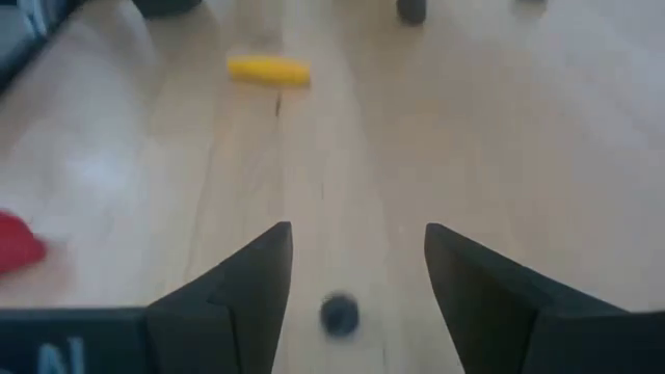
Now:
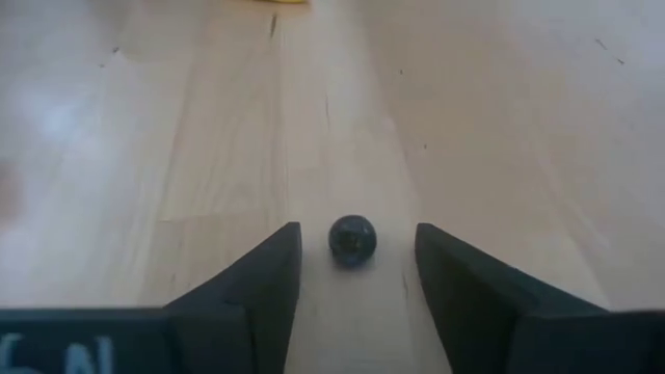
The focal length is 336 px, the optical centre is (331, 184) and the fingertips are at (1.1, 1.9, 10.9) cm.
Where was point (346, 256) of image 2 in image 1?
[334, 328]
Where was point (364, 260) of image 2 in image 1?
[348, 333]
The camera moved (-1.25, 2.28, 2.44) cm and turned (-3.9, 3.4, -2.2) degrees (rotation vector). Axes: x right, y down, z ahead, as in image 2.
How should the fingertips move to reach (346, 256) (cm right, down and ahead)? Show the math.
In image 1: (334, 328)
Lens distortion: small
Without the rotation = (334, 328) rotated by (3.9, -3.4, 2.2) degrees = (309, 302)
Parallax in y = 302 − 256 = 46 px
Pixels from centre = 302 − 184 = 118 px
Depth = (focal length × move down − pixels from centre × move ahead) / parallax = (336 × 2.28 − 118 × 2.44) / 46 = (766.08 − 287.92) / 46 = 478.16 / 46 = 10.4 cm
Right of the camera = (x − centre x) × depth / focal length = (346 − 331) × 10.4 / 336 = 0.5 cm
Down from the camera = (y − centre y) × depth / focal length = (256 − 184) × 10.4 / 336 = 2.2 cm
Offset = (right, down, depth) − fingertips = (0.5, 2.2, 10.4) − (1.1, 1.9, 10.9) = (-0.6, 0.3, -0.5) cm
Is that point where the fingertips would close? yes
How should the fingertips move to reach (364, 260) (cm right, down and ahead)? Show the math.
In image 1: (348, 333)
Lens distortion: small
Without the rotation = (348, 333) rotated by (3.9, -3.4, 2.2) degrees = (323, 306)
Parallax in y = 306 − 260 = 46 px
Pixels from centre = 306 − 184 = 122 px
Depth = (focal length × move down − pixels from centre × move ahead) / parallax = (336 × 2.28 − 122 × 2.44) / 46 = (766.08 − 297.68) / 46 = 468.4 / 46 = 10.2 cm
Right of the camera = (x − centre x) × depth / focal length = (364 − 331) × 10.2 / 336 = 1.0 cm
Down from the camera = (y − centre y) × depth / focal length = (260 − 184) × 10.2 / 336 = 2.3 cm
Offset = (right, down, depth) − fingertips = (1.0, 2.3, 10.2) − (1.1, 1.9, 10.9) = (-0.1, 0.4, -0.7) cm
Is that point where the fingertips would close? yes
